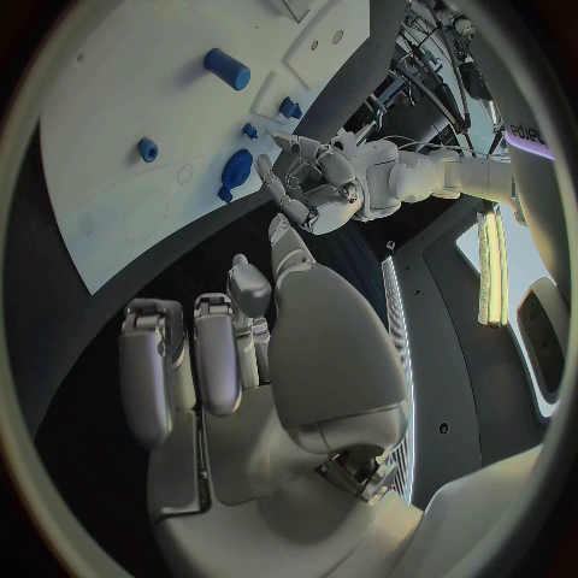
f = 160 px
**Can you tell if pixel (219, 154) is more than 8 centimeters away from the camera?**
yes

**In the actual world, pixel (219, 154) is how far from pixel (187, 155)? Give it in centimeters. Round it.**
Estimated: 6 centimeters.

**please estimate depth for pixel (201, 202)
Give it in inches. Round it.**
Approximately 9 inches.

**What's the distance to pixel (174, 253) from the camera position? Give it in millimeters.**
It's roughly 260 millimeters from the lens.

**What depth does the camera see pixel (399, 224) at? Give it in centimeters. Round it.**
I'd say 217 centimeters.

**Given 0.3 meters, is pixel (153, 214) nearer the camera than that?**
yes

